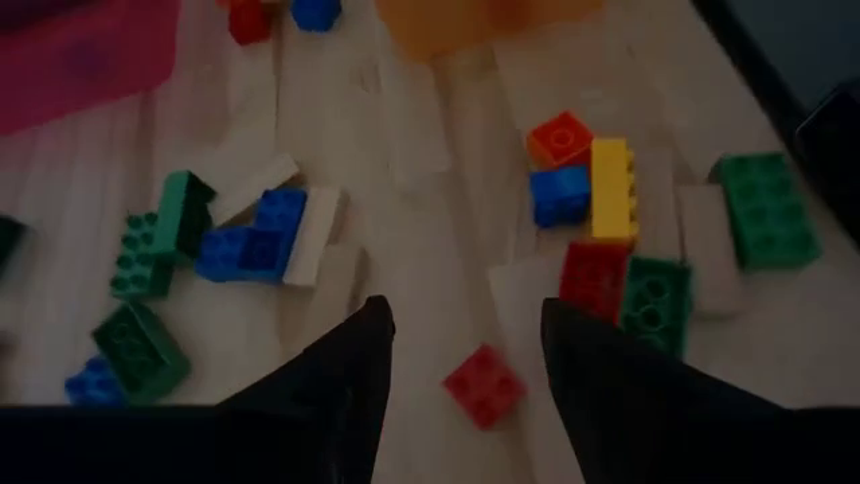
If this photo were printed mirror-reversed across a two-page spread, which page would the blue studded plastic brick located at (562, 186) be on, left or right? Left.
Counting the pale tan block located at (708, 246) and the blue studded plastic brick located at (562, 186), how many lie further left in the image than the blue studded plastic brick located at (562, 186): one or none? None.
